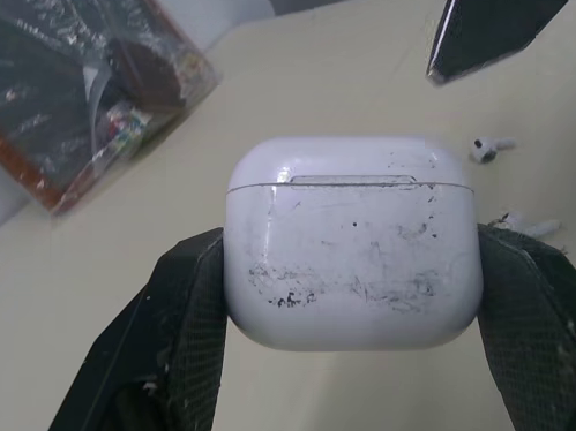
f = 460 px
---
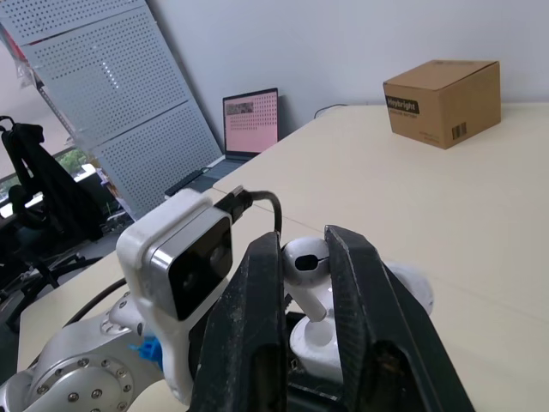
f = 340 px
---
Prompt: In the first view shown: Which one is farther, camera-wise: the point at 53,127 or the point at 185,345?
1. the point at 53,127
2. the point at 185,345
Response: 1.

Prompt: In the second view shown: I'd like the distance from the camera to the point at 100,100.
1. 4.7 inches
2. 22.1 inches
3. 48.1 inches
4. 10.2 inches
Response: 3.

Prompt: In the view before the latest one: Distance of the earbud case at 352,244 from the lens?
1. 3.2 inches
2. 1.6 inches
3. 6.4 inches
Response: 1.

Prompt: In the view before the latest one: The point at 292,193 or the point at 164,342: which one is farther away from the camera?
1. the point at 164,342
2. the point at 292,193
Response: 2.

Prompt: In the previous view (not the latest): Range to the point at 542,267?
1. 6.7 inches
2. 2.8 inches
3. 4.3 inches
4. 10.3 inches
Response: 2.

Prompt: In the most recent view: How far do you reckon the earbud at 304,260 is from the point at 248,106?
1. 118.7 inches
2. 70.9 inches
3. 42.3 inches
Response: 3.

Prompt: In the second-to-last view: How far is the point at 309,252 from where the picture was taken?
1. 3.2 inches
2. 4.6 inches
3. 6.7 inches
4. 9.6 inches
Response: 1.

